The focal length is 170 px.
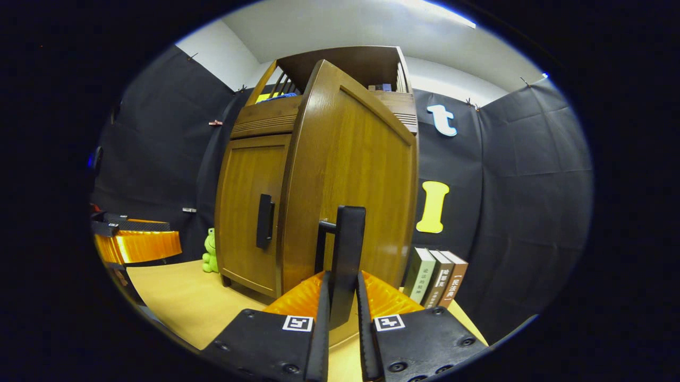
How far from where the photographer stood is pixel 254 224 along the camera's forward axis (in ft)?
1.321

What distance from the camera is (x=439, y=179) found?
851 millimetres

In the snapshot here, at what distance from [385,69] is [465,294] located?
1.513 m

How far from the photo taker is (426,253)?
47.6cm

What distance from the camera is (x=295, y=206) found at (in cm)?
12.8

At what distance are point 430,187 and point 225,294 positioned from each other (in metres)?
1.136

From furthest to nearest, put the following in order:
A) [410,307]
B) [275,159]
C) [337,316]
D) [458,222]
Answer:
1. [458,222]
2. [275,159]
3. [337,316]
4. [410,307]

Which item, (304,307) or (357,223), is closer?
(304,307)

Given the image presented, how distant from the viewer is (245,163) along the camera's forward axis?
0.429 m

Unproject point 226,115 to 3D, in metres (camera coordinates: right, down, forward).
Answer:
(-0.909, -0.719, 0.985)

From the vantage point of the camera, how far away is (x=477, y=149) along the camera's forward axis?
0.802m

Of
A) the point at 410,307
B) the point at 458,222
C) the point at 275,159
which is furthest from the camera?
the point at 458,222

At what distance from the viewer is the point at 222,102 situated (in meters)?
0.936

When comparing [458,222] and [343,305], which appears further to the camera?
[458,222]

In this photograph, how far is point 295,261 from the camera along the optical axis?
0.422 ft

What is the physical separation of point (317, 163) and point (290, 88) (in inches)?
41.19

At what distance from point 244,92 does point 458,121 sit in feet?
5.454

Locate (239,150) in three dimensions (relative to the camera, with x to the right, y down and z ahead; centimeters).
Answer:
(-31.1, -15.3, 43.9)

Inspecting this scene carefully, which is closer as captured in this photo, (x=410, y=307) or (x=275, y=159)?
(x=410, y=307)

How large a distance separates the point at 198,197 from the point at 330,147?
115.1cm

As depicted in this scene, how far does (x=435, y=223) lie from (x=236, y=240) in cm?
94.4

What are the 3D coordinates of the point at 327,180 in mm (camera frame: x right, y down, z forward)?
(-12, -16, 155)

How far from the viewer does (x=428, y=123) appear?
0.874 meters
